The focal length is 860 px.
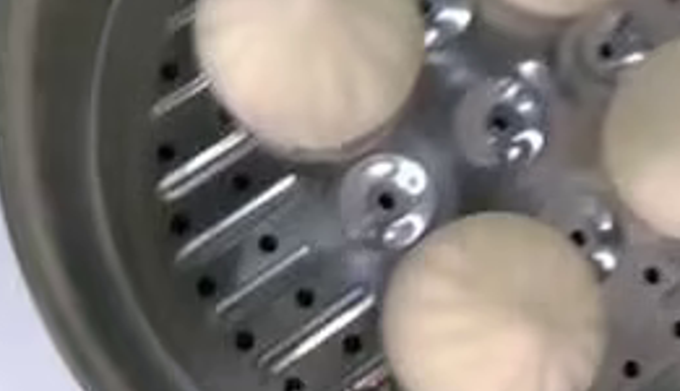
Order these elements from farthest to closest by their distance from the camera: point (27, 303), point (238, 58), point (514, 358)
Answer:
point (27, 303), point (238, 58), point (514, 358)

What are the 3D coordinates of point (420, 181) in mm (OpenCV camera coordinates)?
(30, -5, 310)

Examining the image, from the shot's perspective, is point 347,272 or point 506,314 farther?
point 347,272

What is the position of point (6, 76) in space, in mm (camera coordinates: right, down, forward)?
(-85, -31, 245)

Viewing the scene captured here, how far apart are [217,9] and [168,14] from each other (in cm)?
3.8

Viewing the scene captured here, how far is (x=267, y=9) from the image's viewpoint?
10.90 inches

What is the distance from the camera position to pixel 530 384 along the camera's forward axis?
23.9cm

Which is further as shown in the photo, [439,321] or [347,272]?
[347,272]

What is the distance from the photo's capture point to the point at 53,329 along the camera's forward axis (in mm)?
232

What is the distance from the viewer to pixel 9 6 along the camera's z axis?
248 mm

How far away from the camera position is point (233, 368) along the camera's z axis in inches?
11.83

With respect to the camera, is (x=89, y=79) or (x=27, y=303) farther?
(x=27, y=303)

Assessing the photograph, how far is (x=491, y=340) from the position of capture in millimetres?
239

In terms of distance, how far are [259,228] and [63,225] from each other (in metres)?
0.069

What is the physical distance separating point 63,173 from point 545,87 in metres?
0.165

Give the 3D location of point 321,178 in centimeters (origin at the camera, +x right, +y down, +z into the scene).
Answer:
(-0.5, -0.6, 31.0)

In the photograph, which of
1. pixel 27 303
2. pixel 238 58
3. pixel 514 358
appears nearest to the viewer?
pixel 514 358

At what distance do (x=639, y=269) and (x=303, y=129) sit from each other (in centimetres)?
13.3

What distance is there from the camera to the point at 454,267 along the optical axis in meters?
0.249

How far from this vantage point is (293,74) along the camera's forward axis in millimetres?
278

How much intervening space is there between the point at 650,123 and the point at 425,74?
84 mm

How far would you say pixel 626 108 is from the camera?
0.958 ft
